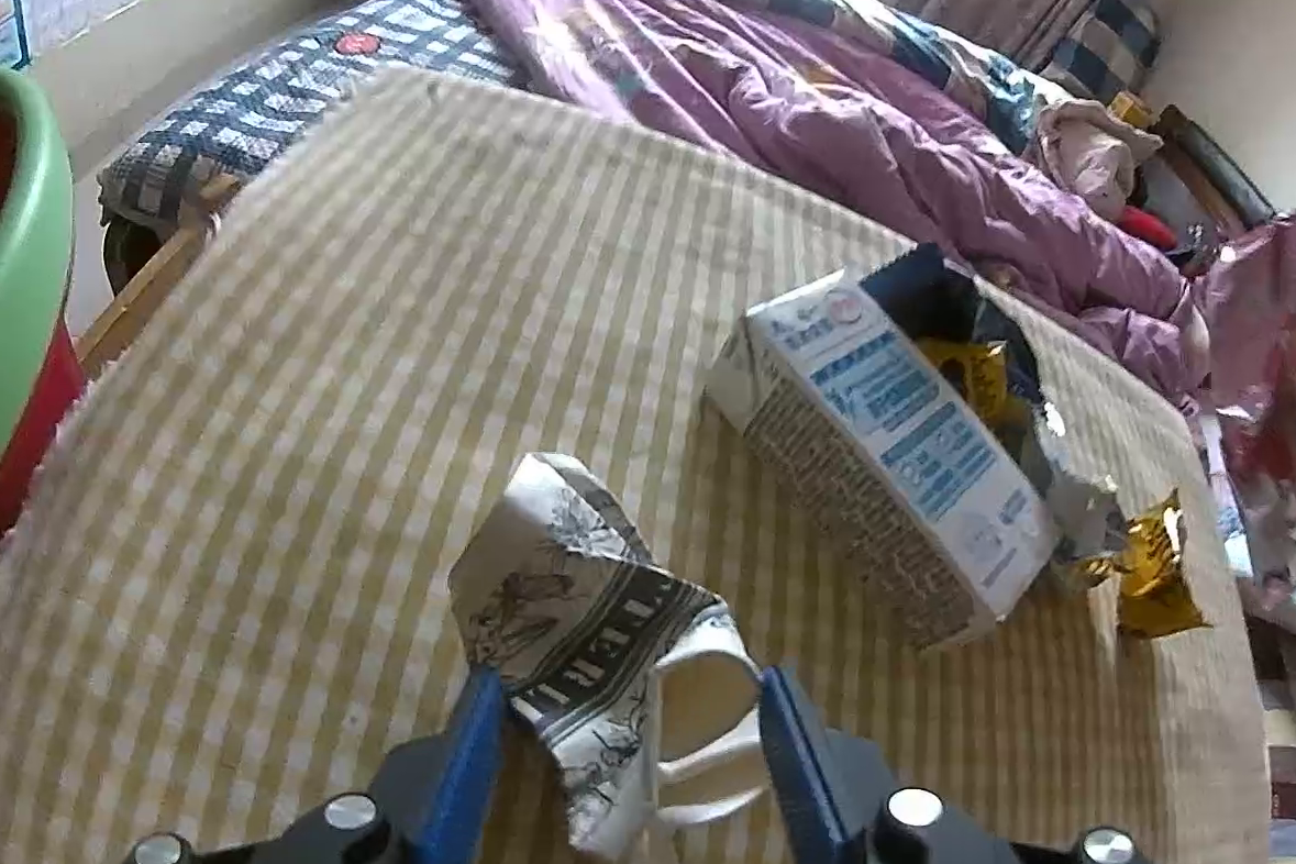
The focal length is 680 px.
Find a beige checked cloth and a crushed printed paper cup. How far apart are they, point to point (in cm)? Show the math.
Beige checked cloth: pixel (209, 627), depth ≈ 13.0 cm
Crushed printed paper cup: pixel (630, 672), depth ≈ 12.9 cm
Difference in the image plane ≈ 9.6 cm
Depth difference = 13.0 − 12.9 = 0.1 cm
Straight-line distance = √(difference in the image plane² + depth difference²) = √(9.6² + 0.1²) = 9.6 cm
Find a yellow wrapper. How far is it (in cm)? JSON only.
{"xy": [1155, 601], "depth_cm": 20.9}
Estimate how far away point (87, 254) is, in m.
1.027
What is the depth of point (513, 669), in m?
0.130
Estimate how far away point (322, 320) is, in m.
0.178
